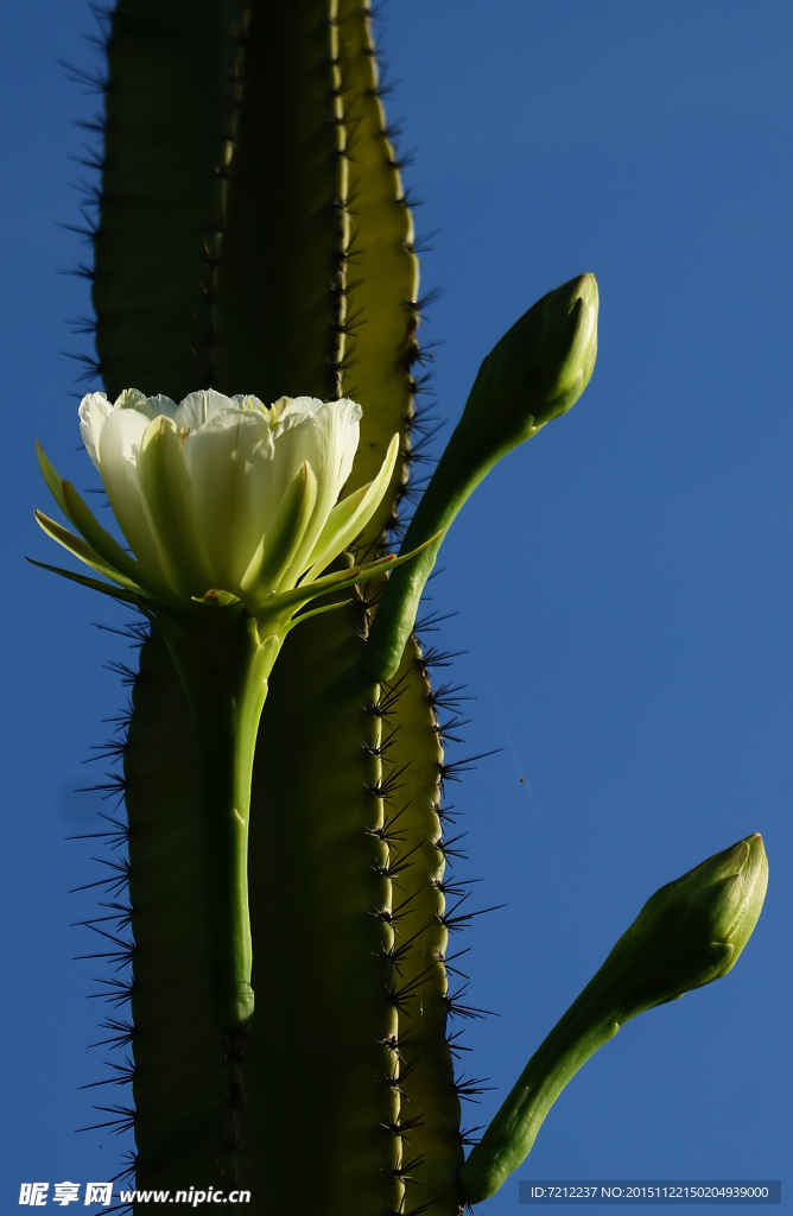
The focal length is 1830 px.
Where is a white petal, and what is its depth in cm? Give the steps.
Location: (324, 456)
Edge pixels: (292, 583), (324, 403)
Apparent span = √((324 - 292)² + (583 - 403)²) = 183 px
Physical span ≈ 4.5 cm
Distance from the camera = focal length × physical span / apparent span = 1830 × 4.5 / 183 = 45.0 cm
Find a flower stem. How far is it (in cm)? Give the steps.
Location: (227, 777)
Edge pixels: (219, 606), (234, 1028)
Apparent span = √((234 - 219)² + (1028 - 606)²) = 422 px
Physical span ≈ 10.8 cm
Distance from the camera = focal length × physical span / apparent span = 1830 × 10.8 / 422 = 46.8 cm
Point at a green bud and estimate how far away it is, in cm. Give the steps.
Location: (489, 436)
Edge pixels: (361, 665), (591, 274)
Apparent span = √((591 - 361)² + (665 - 274)²) = 454 px
Physical span ≈ 13.0 cm
Distance from the camera = focal length × physical span / apparent span = 1830 × 13.0 / 454 = 52.4 cm
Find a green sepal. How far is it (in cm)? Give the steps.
Location: (334, 584)
Edge pixels: (257, 614), (436, 539)
Apparent span = √((436 - 257)² + (614 - 539)²) = 194 px
Physical span ≈ 4.8 cm
Distance from the camera = focal length × physical span / apparent span = 1830 × 4.8 / 194 = 45.3 cm
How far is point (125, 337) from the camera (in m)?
0.588
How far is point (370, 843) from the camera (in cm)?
50.9
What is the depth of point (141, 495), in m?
0.451
